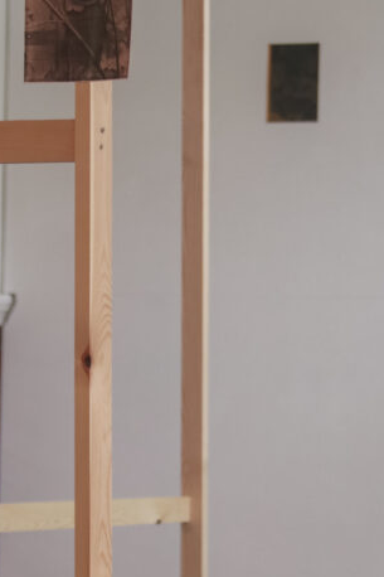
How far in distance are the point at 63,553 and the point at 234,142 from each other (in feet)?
3.87

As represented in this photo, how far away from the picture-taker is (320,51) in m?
7.90

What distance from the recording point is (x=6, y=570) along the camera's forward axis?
27.4 ft

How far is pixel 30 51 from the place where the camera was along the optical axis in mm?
3899

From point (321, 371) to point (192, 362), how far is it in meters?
2.09

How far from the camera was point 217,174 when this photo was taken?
26.5ft

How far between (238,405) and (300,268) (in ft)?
1.28

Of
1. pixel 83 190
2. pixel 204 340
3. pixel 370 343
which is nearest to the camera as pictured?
pixel 83 190

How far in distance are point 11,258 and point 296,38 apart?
3.48 feet

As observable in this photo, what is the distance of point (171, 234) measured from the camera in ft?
26.8

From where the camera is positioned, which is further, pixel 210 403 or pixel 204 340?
pixel 210 403

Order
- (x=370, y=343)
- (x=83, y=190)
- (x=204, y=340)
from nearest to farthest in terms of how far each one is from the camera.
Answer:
(x=83, y=190)
(x=204, y=340)
(x=370, y=343)

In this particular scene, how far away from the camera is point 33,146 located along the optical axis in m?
3.97

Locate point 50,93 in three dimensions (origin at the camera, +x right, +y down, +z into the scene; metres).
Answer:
(-0.38, -0.52, 8.45)

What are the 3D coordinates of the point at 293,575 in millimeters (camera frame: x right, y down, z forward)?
(257, 720, 7885)

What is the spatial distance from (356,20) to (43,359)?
1275 millimetres

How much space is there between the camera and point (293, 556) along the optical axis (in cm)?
789

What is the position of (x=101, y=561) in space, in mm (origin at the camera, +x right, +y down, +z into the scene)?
(-114, 343, 3943)

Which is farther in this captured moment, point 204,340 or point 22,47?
point 22,47

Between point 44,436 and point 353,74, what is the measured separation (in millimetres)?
1315

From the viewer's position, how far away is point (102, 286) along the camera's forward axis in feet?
12.9

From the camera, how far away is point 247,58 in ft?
26.3

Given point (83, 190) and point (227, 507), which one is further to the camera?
point (227, 507)
